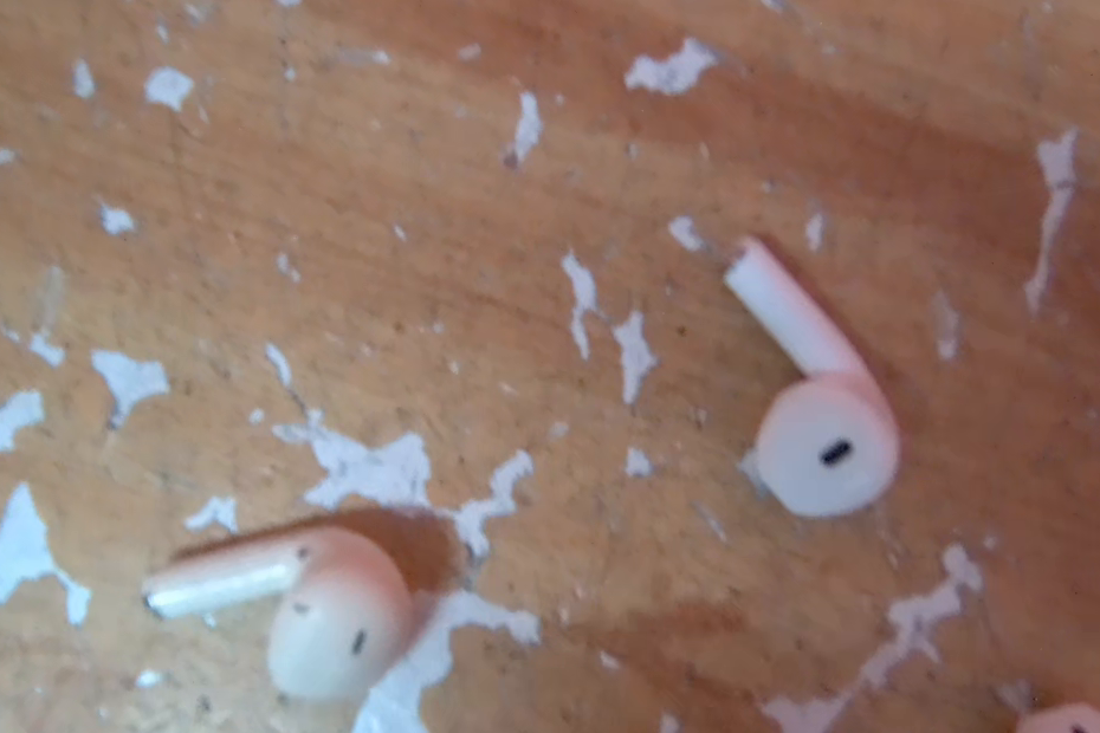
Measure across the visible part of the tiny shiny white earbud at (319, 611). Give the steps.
Actual size ≈ 2.6 cm
Edge pixels: (219, 548), (396, 660)
Size in the image = √((396 − 219)² + (660 − 548)²) = 209 px
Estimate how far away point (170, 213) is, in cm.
10.2
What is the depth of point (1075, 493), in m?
0.104
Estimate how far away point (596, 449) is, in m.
0.102
